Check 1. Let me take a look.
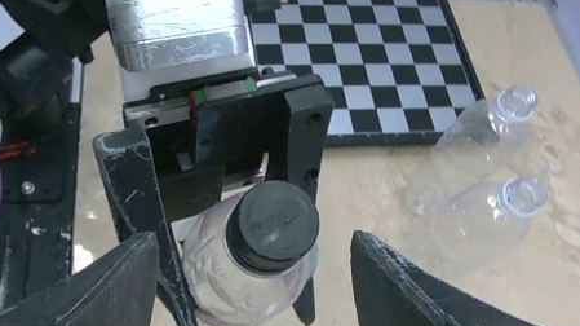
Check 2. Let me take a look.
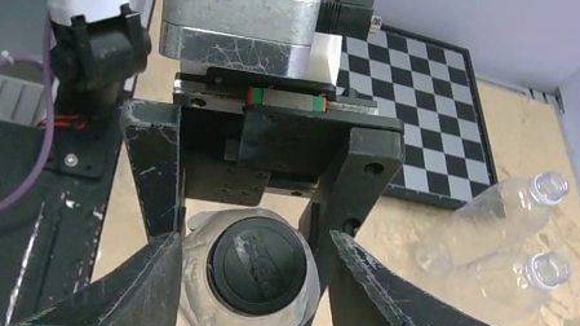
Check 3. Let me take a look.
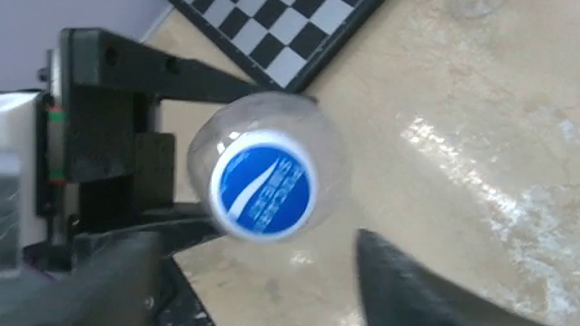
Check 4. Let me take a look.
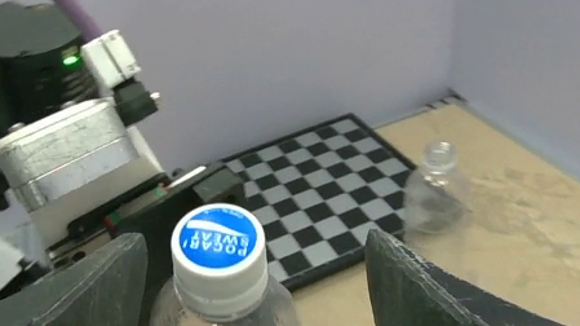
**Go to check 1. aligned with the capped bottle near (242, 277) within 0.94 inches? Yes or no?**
no

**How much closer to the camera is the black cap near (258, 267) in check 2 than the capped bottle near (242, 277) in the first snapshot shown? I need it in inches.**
2.0 inches

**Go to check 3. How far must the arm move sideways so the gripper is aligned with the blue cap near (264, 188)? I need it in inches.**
right 0.1 inches

